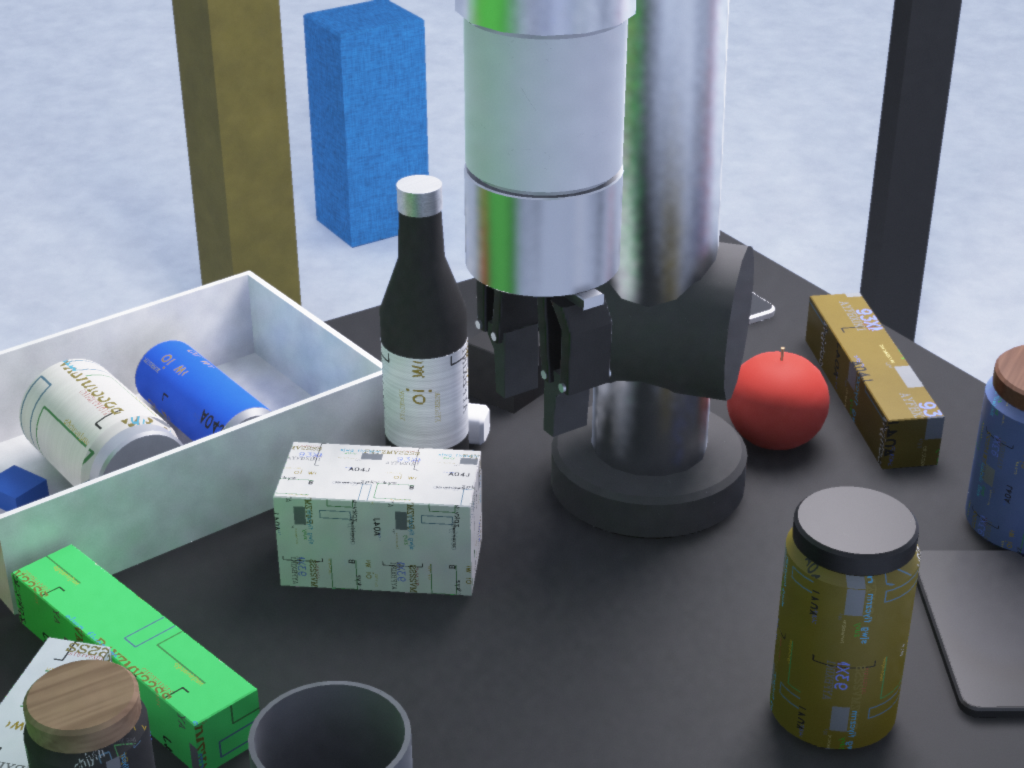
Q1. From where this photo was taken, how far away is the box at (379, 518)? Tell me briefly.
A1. The camera is 1.08m from the box at (379, 518).

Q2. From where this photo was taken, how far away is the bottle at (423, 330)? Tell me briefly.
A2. The camera is 1.13m from the bottle at (423, 330).

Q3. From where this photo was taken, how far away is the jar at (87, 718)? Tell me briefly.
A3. The camera is 0.80m from the jar at (87, 718).

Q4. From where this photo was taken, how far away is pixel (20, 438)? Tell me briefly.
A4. The camera is 1.27m from pixel (20, 438).

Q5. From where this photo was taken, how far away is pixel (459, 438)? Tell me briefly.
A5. The camera is 1.19m from pixel (459, 438).

